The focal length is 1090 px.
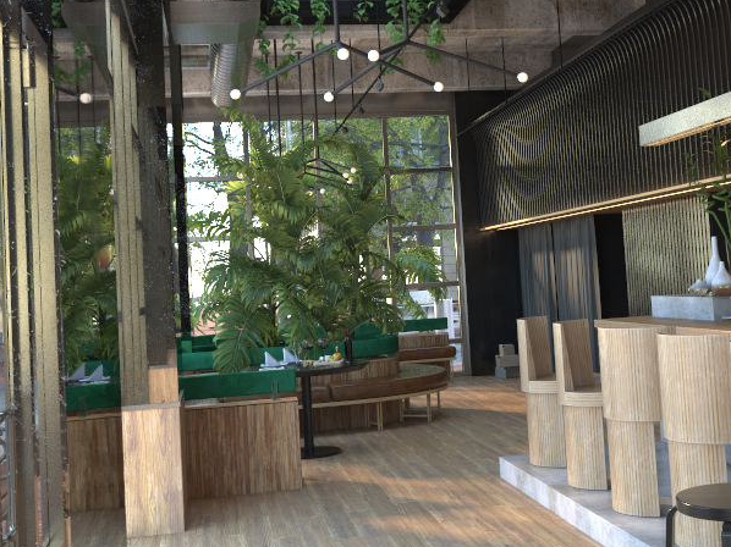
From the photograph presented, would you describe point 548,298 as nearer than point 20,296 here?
No

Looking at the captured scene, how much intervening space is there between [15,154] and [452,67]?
13096 mm

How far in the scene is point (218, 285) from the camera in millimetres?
10742

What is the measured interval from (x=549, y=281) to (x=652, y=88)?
16.5 ft

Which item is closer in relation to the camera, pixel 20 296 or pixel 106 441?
pixel 20 296

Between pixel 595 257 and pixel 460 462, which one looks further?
pixel 595 257

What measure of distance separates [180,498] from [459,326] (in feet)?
29.6

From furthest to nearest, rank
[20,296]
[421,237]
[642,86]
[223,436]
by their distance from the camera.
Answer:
[421,237], [642,86], [223,436], [20,296]

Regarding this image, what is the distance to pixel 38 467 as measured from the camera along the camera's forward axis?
6.03ft

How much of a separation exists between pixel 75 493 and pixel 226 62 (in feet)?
27.8

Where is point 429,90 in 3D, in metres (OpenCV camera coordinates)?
(0.88, -2.51, 14.76)

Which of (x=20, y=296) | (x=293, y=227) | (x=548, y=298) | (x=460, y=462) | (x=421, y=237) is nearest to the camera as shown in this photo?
(x=20, y=296)

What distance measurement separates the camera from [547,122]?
39.5ft

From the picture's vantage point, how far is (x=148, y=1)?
6762mm

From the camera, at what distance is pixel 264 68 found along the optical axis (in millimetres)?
10329

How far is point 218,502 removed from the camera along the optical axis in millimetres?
7586

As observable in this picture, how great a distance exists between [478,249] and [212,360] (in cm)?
565

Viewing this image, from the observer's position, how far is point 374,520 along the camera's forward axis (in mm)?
6649

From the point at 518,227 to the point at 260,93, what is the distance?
395 centimetres

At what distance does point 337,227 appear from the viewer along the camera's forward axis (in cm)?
1163

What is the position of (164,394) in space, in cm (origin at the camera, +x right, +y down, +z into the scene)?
(-121, 73, 675)

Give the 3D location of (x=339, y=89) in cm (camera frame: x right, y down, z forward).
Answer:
(-17, -118, 691)

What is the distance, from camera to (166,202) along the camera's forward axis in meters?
6.76
